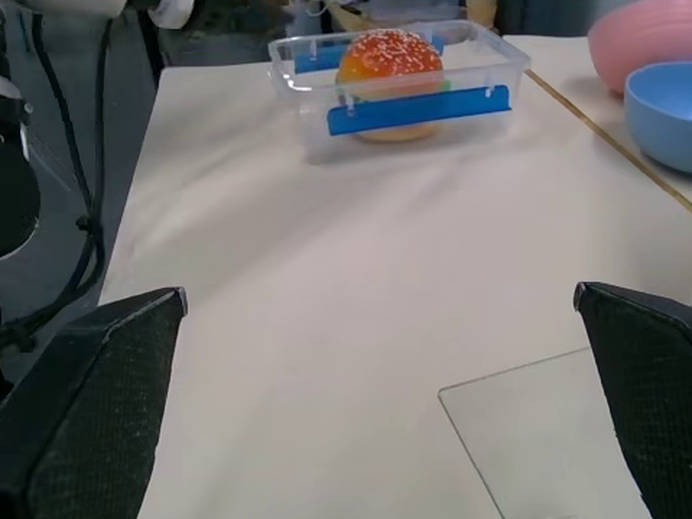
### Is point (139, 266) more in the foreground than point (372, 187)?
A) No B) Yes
B

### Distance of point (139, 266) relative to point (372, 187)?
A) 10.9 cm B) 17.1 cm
B

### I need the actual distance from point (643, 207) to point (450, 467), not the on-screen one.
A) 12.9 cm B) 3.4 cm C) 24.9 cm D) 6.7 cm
C

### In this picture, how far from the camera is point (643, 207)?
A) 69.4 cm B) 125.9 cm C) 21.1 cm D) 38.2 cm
D

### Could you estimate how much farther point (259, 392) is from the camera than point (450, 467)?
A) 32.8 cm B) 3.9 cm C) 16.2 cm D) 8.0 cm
B

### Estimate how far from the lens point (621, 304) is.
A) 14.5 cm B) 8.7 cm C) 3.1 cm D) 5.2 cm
B

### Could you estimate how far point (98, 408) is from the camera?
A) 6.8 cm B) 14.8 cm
A

